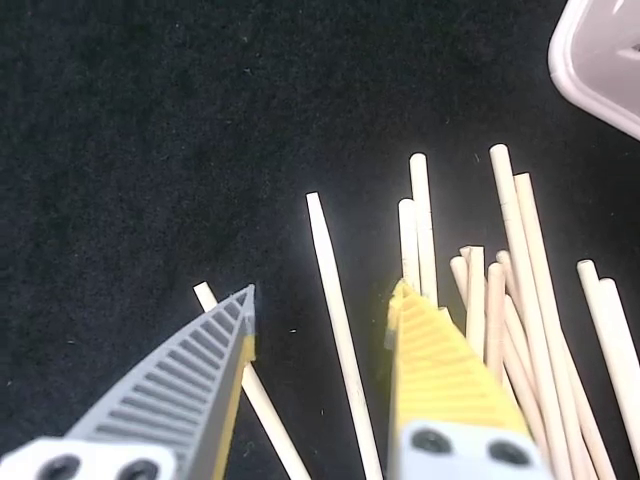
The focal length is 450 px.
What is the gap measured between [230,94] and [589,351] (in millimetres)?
161

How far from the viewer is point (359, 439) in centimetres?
15.8

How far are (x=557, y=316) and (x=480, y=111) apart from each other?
0.256 feet

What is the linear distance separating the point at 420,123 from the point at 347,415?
106mm

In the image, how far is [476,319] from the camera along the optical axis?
0.162m

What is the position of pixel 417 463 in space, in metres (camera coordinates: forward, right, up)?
(0.073, 0.017, -0.037)

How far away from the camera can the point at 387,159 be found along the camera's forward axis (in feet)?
0.528

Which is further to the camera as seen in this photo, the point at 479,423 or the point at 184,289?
the point at 184,289

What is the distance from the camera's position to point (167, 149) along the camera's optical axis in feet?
0.501

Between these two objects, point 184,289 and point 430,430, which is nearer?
point 430,430

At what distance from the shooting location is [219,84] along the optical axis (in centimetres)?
15.5

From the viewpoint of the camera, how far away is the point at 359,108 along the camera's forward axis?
0.160 m

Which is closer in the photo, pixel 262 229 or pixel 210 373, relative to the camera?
pixel 210 373

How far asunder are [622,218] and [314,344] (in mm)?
126

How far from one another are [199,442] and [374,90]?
0.127 metres

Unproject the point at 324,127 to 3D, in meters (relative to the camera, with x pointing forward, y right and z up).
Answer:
(0.158, 0.006, 0.037)

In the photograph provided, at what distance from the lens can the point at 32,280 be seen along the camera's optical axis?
0.148 meters

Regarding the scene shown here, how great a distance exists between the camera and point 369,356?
0.160 metres

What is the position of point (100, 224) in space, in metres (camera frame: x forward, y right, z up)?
(0.150, -0.068, 0.003)

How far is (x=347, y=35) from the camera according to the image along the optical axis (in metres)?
0.160

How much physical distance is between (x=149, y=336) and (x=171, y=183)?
0.169 feet
